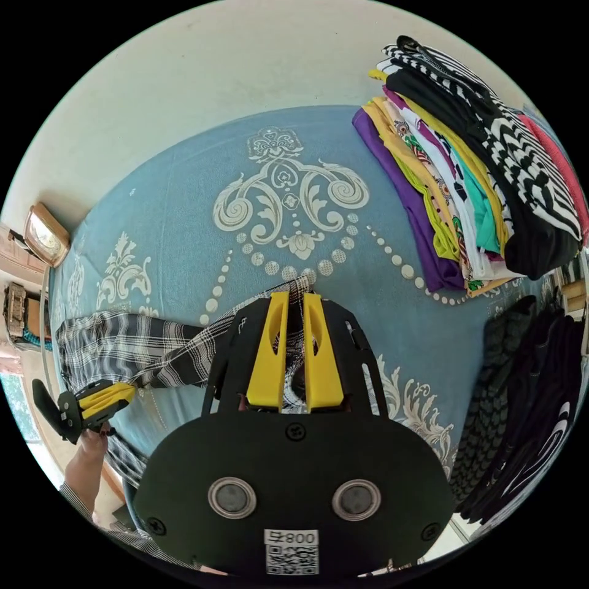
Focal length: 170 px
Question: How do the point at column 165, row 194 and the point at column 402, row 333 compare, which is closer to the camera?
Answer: the point at column 402, row 333

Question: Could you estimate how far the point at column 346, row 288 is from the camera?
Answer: 175 millimetres

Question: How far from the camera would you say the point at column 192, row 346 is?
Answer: 163 millimetres

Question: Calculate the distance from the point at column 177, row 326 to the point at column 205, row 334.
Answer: 52 millimetres

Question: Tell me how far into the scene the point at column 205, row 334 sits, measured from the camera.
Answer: 166 millimetres

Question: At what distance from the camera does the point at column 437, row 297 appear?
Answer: 163 millimetres

